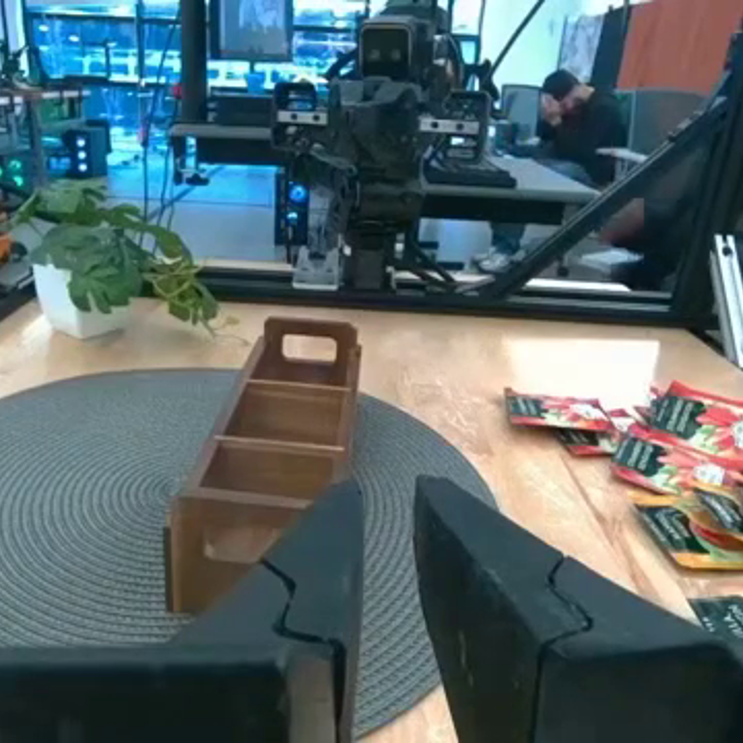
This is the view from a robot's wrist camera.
Would the hand remain short of the three-compartment tray seen at (263,465) following a 0.1 m forward move along its axis? (yes/no)
yes
How far should the hand move laterally to line up with the three-compartment tray seen at (263,465)? Report lengths in m. Tell me briefly.
0.041 m to the left or so.
